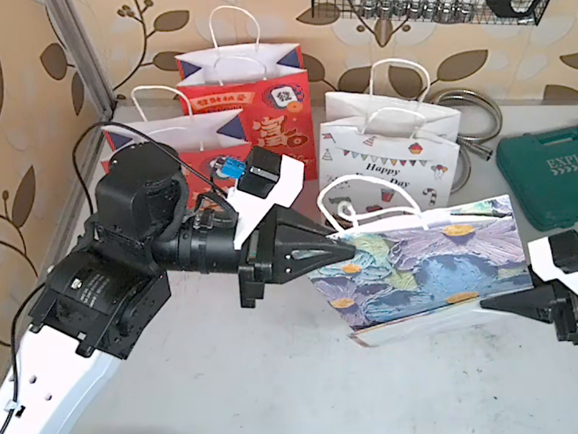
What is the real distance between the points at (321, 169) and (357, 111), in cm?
11.9
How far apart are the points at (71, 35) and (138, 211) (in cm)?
79.4
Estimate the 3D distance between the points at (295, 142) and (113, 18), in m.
0.44
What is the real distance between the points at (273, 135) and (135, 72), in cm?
40.9
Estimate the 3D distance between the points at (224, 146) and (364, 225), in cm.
38.2
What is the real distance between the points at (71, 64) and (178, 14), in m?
0.25
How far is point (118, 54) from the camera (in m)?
1.18
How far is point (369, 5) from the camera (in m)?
0.89
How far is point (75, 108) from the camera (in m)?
1.15
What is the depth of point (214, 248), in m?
0.51
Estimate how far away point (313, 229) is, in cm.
52.5
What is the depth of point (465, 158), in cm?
111.7
